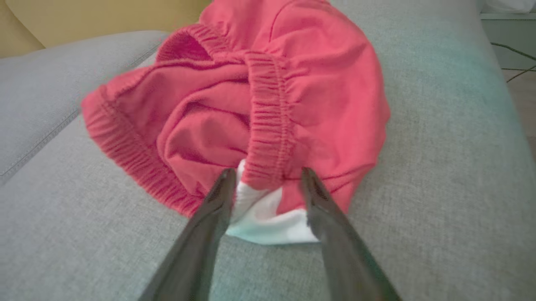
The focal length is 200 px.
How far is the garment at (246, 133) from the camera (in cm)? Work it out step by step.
Physical size ≈ 13.7 cm
Edge pixels: (158, 200), (369, 41)
Size in pixels = √((369 - 158)² + (200 - 41)²) = 264 px
Depth = focal length × physical size / size in pixels = 200 × 13.7 / 264 = 10.4 cm
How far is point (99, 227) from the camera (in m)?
0.129
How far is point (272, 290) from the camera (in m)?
0.092
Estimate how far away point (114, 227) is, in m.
0.126
